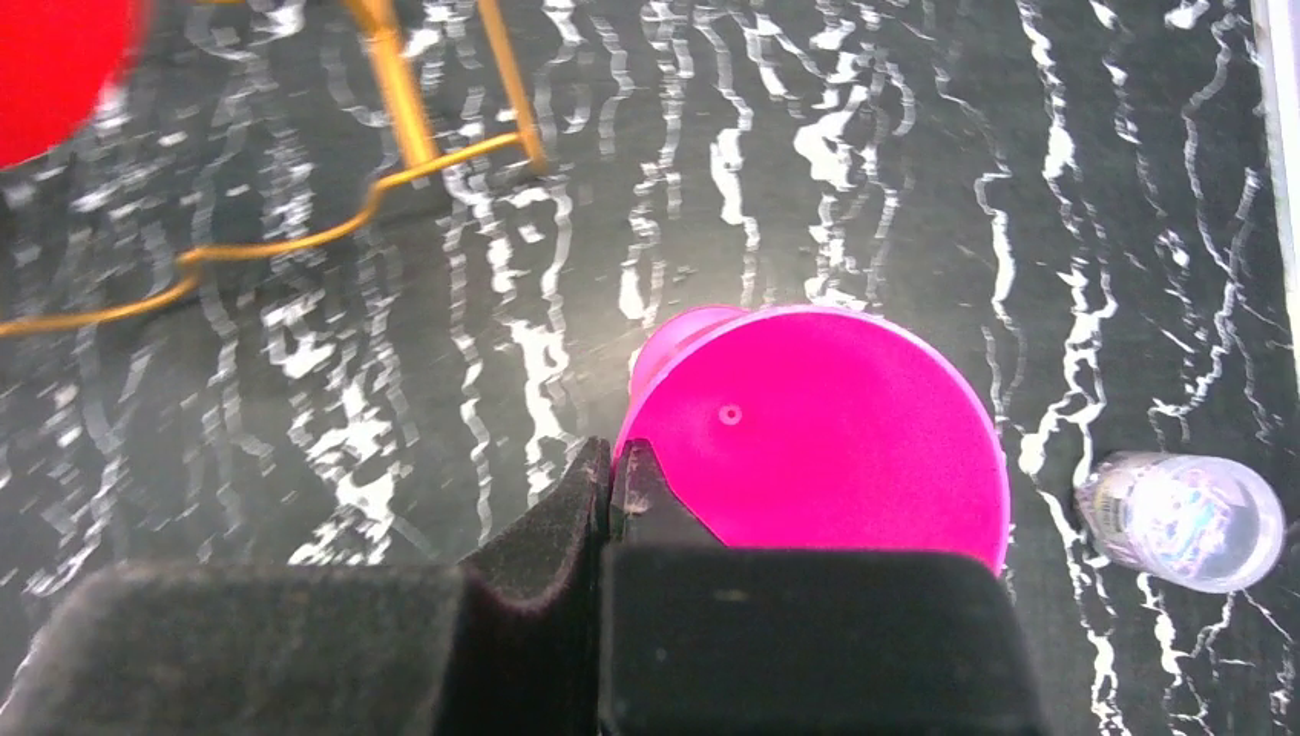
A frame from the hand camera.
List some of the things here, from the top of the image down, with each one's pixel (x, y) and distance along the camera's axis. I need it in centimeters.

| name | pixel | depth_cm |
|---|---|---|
| orange wire rack | [420, 157] | 31.0 |
| clear plastic jar | [1213, 525] | 28.8 |

